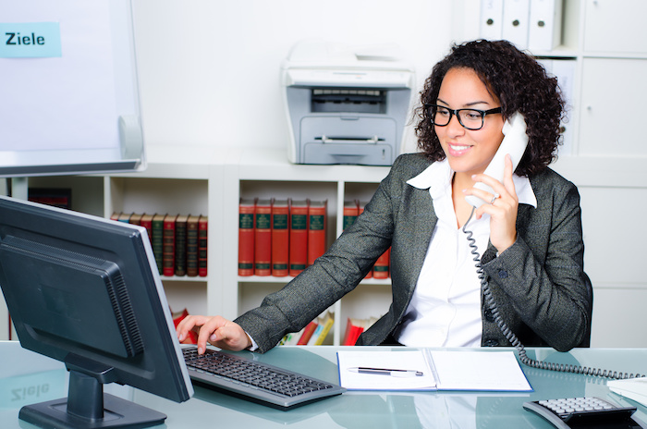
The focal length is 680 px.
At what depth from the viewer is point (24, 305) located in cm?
104

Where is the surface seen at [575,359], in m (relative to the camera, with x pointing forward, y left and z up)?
(1.36, -0.51, -0.29)

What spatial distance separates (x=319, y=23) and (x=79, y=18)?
5.27 feet

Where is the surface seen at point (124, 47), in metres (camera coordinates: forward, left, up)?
(1.44, 0.42, 0.36)

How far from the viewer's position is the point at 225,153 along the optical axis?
2.73m

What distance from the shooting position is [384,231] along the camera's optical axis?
175 centimetres

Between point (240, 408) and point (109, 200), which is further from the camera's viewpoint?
point (109, 200)

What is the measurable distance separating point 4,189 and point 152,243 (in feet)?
1.85

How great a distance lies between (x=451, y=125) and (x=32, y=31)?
933mm

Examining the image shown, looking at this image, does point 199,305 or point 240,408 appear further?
point 199,305

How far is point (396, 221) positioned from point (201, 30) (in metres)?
1.55

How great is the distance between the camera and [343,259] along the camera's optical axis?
1.69 metres

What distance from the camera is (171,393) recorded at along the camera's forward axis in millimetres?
946

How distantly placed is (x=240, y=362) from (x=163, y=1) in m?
2.05

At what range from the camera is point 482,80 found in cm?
162

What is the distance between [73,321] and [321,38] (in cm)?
192

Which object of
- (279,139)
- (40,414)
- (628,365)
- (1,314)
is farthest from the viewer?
(279,139)

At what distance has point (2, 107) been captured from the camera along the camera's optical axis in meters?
1.35

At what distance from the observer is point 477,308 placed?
160cm

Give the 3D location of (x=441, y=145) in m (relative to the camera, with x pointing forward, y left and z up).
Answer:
(1.80, -0.31, 0.18)

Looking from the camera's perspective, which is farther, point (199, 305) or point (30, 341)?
point (199, 305)

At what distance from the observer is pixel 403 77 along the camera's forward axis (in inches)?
92.7

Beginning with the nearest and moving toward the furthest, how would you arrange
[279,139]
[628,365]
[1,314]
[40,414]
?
[40,414]
[628,365]
[1,314]
[279,139]
